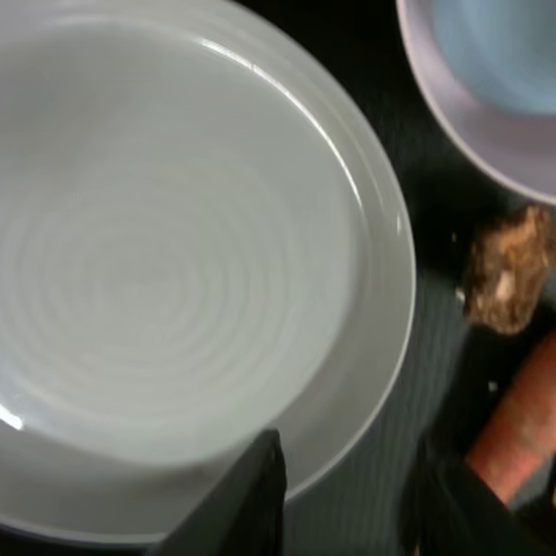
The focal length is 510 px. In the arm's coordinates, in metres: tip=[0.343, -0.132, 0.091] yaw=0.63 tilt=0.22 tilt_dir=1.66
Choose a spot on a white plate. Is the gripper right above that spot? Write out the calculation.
White plate: at (135, 242)
Where the gripper would land: (322, 299)
Offset right in the picture ≈ -0.062 m
Offset up in the picture ≈ 0.022 m
Picture right, in the arm's axes = (cos(yaw), sin(yaw)) = (cos(0.63), sin(0.63)) = (0.808, 0.589)
Picture up, in the arm's axes = (-sin(yaw), cos(yaw)) = (-0.589, 0.808)
Move = offset right × picture right + offset up × picture up = -0.062 × (0.808, 0.589) + 0.022 × (-0.589, 0.808) = (-0.063, -0.019) m
Target = tip + move = (0.343, -0.132) + (-0.063, -0.019) = (0.280, -0.151) m
Length of the move = √((-0.063)² + (-0.019)²) = 0.066 m
Lined up (within 0.02 m)? 0.066 ≥ 0.02, so no
